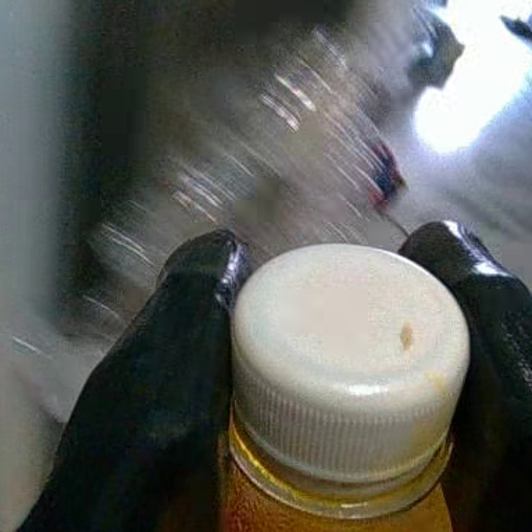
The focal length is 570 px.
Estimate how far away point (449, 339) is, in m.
0.066
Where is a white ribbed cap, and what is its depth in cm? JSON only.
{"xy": [352, 347], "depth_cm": 6.4}
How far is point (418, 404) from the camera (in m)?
0.060
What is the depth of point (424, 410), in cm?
6.1
